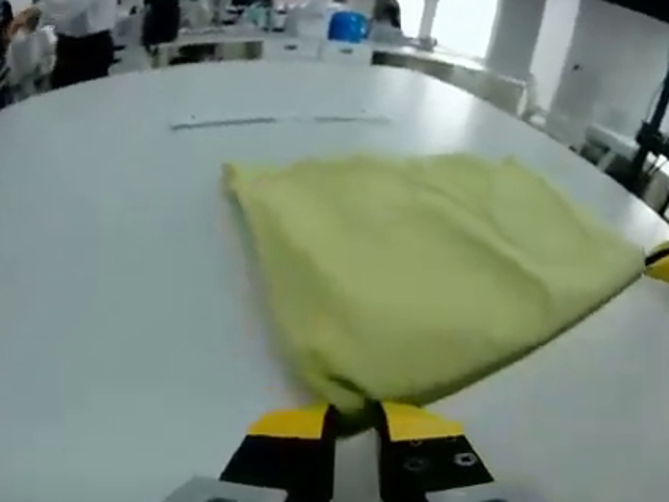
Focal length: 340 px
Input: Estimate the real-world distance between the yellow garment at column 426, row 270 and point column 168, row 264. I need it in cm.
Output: 14.4 centimetres
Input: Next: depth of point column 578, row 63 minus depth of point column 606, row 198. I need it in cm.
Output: 261.6 centimetres
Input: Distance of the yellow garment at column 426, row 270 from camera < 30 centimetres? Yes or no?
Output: yes
